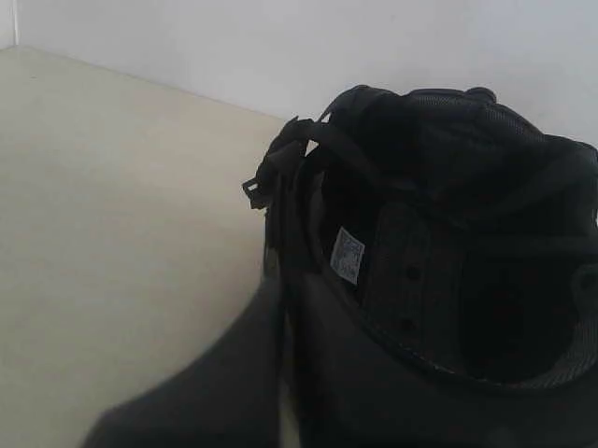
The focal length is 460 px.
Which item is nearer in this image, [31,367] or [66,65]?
[31,367]

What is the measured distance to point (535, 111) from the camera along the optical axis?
2.092ft

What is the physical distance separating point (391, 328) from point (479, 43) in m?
0.43

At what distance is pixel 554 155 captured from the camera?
13.35 inches

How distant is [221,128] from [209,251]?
0.858ft

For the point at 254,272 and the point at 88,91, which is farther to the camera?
the point at 88,91

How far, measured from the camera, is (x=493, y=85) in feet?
2.05

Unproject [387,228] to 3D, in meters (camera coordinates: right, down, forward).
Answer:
(0.078, 0.022, 0.397)

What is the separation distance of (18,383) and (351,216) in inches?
10.21

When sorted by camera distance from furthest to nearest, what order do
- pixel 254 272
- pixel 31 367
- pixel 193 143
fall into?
pixel 193 143, pixel 254 272, pixel 31 367

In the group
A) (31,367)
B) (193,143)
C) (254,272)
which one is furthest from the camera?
(193,143)

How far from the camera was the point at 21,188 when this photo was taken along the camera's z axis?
0.42 meters

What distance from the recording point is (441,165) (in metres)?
0.39

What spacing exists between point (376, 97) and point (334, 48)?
31.6 cm

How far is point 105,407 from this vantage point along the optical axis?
275 millimetres

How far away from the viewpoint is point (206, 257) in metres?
0.41

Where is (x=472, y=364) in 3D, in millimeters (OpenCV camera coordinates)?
(122, 113, 323)

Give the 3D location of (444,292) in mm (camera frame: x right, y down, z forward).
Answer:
(118, 72, 369)

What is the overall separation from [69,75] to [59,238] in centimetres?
36.5

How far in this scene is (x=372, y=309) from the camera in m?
0.35

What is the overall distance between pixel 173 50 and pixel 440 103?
1.478ft

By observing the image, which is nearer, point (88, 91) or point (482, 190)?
point (482, 190)

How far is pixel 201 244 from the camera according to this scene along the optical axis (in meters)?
0.42
